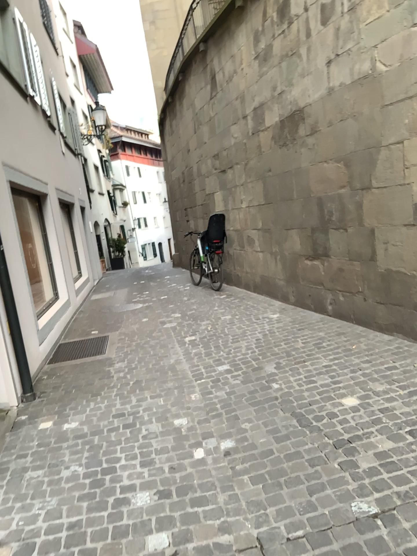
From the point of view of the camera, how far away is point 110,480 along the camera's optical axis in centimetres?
266

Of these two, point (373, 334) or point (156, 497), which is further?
point (373, 334)

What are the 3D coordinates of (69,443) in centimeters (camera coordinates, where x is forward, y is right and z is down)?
(318, -95, 114)

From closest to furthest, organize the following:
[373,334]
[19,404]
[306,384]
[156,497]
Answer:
[156,497] < [306,384] < [19,404] < [373,334]

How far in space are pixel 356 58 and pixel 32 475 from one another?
4.25 metres

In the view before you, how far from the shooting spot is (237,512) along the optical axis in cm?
228

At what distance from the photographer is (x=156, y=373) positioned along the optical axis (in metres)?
4.39

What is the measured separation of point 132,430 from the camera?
128 inches

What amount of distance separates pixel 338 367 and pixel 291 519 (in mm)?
1771

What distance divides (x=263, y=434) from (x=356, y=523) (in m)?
0.94

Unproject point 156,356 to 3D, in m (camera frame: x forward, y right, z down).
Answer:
(4.95, -0.56, 0.85)

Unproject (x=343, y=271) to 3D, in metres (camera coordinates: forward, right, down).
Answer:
(4.86, 1.39, -0.05)

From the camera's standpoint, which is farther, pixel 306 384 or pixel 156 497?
pixel 306 384

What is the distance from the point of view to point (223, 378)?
13.2ft

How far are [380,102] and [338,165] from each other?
76 cm

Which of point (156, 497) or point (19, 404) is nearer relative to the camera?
point (156, 497)

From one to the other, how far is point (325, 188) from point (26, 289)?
3.27 m

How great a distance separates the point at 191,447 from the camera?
2.93 metres

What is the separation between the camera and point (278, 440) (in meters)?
2.85

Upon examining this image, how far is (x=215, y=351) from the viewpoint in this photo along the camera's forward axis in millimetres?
4770

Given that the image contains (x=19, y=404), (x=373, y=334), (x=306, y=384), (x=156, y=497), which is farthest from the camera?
(x=373, y=334)

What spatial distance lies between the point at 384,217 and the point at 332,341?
4.07 feet

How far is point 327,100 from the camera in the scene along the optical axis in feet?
15.6
